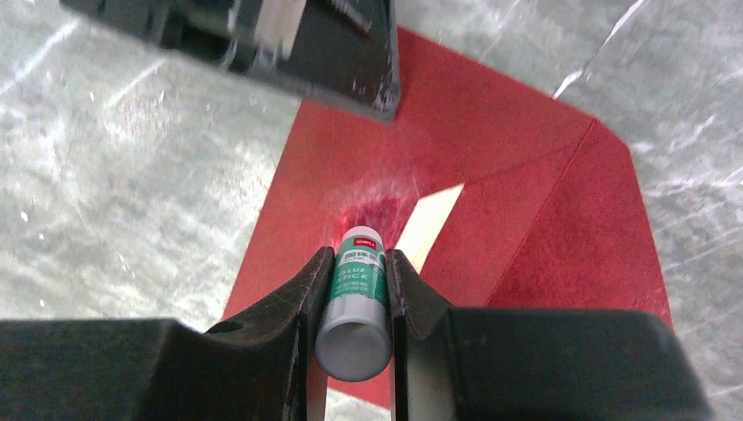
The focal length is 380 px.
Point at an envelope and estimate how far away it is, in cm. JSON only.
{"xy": [542, 245], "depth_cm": 16.3}
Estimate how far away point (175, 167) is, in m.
0.16
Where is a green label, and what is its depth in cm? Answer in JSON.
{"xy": [359, 278], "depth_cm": 11.6}
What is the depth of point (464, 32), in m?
0.14
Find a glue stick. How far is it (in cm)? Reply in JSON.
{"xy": [351, 344], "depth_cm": 10.0}
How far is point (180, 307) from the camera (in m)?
0.18
